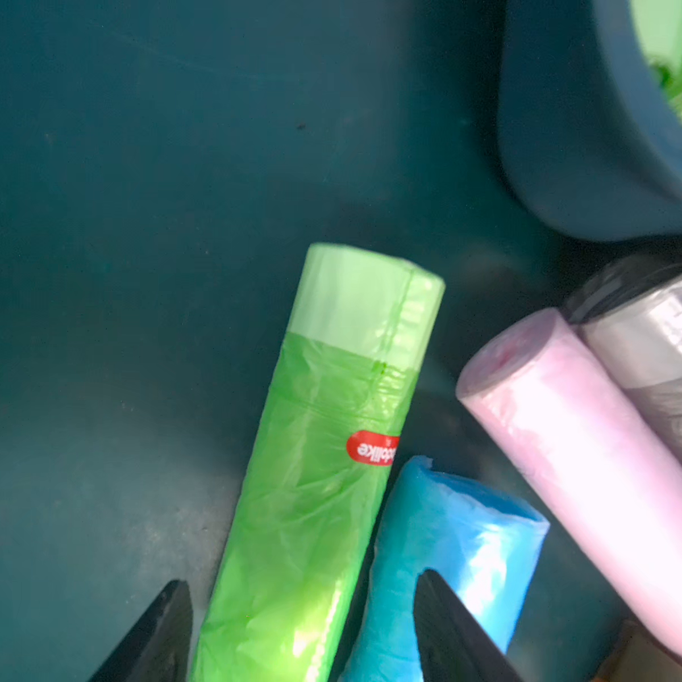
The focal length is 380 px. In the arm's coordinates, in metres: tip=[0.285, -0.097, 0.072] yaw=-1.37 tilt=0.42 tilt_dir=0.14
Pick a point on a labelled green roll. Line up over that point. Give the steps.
Labelled green roll: pixel (657, 24)
Going straight down, the gripper lands at: (295, 556)
Offset right in the picture ≈ 0.098 m
Offset up in the picture ≈ 0.133 m
Picture right, in the arm's axes = (cos(yaw), sin(yaw)) = (cos(-1.37), sin(-1.37)) = (0.199, -0.980)
Picture up, in the arm's axes = (-sin(yaw), cos(yaw)) = (0.980, 0.199)
Move = offset right * picture right + offset up * picture up = 0.098 * (0.199, -0.980) + 0.133 * (0.980, 0.199) = (0.150, -0.070) m
Target = tip + move = (0.285, -0.097) + (0.150, -0.070) = (0.435, -0.167) m
Distance to move = sqrt(0.150^2 + (-0.070)^2) = 0.166 m
Lined up to begin with (within 0.02 m)? 0.166 >= 0.02, so no
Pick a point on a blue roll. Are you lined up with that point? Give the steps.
Blue roll: pixel (457, 529)
Going straight down, the gripper lands at: (295, 556)
Offset right in the picture ≈ 0.050 m
Offset up in the picture ≈ 0.001 m
Picture right, in the arm's axes = (cos(yaw), sin(yaw)) = (cos(-1.37), sin(-1.37)) = (0.199, -0.980)
Picture up, in the arm's axes = (-sin(yaw), cos(yaw)) = (0.980, 0.199)
Move = offset right * picture right + offset up * picture up = 0.050 * (0.199, -0.980) + 0.001 * (0.980, 0.199) = (0.011, -0.049) m
Target = tip + move = (0.285, -0.097) + (0.011, -0.049) = (0.296, -0.146) m
Distance to move = sqrt(0.011^2 + (-0.049)^2) = 0.050 m
Lined up (within 0.02 m)? 0.050 >= 0.02, so no
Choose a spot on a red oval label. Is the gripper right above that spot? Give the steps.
Red oval label: pixel (369, 448)
Going straight down, the gripper lands at: (295, 556)
Offset right in the picture ≈ 0.021 m
Offset up in the picture ≈ 0.027 m
Picture right, in the arm's axes = (cos(yaw), sin(yaw)) = (cos(-1.37), sin(-1.37)) = (0.199, -0.980)
Picture up, in the arm's axes = (-sin(yaw), cos(yaw)) = (0.980, 0.199)
Move = offset right * picture right + offset up * picture up = 0.021 * (0.199, -0.980) + 0.027 * (0.980, 0.199) = (0.031, -0.015) m
Target = tip + move = (0.285, -0.097) + (0.031, -0.015) = (0.316, -0.112) m
Distance to move = sqrt(0.031^2 + (-0.015)^2) = 0.034 m
Lined up (within 0.02 m)? 0.034 >= 0.02, so no
